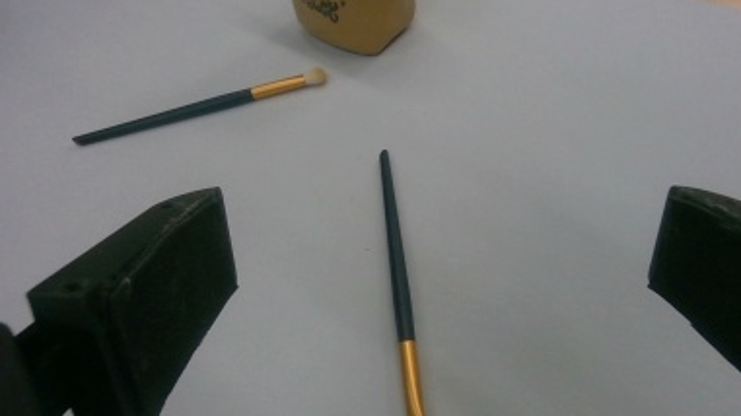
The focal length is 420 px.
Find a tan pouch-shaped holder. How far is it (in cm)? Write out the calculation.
Pixel: (352, 12)
Edges: (298, 16), (411, 16)
Size in the image = 411 - 298 = 113 px
Physical size ≈ 7.7 cm
Distance = focal length × physical size / size in the image = 420 × 7.7 / 113 = 28.6 cm
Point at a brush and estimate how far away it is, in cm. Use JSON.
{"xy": [314, 78], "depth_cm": 27.2}
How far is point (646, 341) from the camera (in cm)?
17.7
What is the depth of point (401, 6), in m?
0.28
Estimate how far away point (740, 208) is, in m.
0.07
